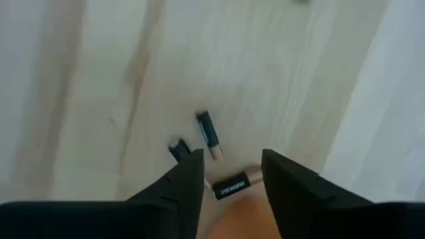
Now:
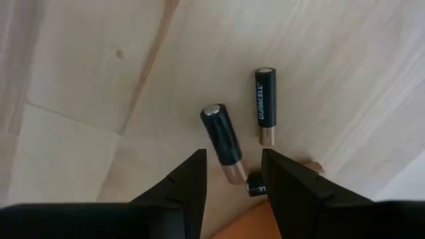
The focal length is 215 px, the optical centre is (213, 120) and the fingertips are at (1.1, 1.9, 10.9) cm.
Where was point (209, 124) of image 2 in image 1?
[175, 153]
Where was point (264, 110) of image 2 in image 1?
[207, 136]
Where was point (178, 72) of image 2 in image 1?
[149, 125]
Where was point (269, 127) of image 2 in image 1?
[214, 146]
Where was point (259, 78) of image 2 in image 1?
[198, 117]
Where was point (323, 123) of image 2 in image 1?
[253, 139]
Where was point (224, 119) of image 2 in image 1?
[183, 147]
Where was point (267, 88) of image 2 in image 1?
[205, 122]
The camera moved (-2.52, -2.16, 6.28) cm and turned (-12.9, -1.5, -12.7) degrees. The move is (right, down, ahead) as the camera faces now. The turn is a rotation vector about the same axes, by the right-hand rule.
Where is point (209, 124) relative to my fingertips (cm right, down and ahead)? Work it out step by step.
Same point in image 1: (175, 153)
Lens distortion: small
Without the rotation = (175, 153) rotated by (12.9, 1.5, 12.7) degrees = (180, 96)
Shift in x = 180 − 209 = -29 px
Pixels from centre = 180 − 213 = -33 px
Depth = (focal length × move right − pixels from centre × move ahead) / shift = (215 × (-2.52) − (-33) × 6.28) / (-29) = (-541.8 − (-207.24)) / (-29) = -334.56 / (-29) = 11.5 cm
Right of the camera = (x − centre x) × depth / focal length = (209 − 213) × 11.5 / 215 = -0.2 cm
Down from the camera = (y − centre y) × depth / focal length = (124 − 120) × 11.5 / 215 = 0.2 cm
From the fingertips = (right, down, depth) − fingertips = (-0.2, 0.2, 11.5) − (1.1, 1.9, 10.9) = (-1.3, -1.7, 0.6) cm
Between the fingers? maybe
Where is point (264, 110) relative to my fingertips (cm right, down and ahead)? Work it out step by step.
Same point in image 1: (207, 136)
Lens distortion: small
Without the rotation = (207, 136) rotated by (12.9, 1.5, 12.7) degrees = (215, 87)
Shift in x = 215 − 264 = -49 px
Pixels from centre = 215 − 213 = 2 px
Depth = (focal length × move right − pixels from centre × move ahead) / shift = (215 × (-2.52) − 2 × 6.28) / (-49) = (-541.8 − 12.56) / (-49) = -554.36 / (-49) = 11.3 cm
Right of the camera = (x − centre x) × depth / focal length = (264 − 213) × 11.3 / 215 = 2.7 cm
Down from the camera = (y − centre y) × depth / focal length = (110 − 120) × 11.3 / 215 = -0.5 cm
From the fingertips = (right, down, depth) − fingertips = (2.7, -0.5, 11.3) − (1.1, 1.9, 10.9) = (1.6, -2.4, 0.4) cm
Between the fingers? no
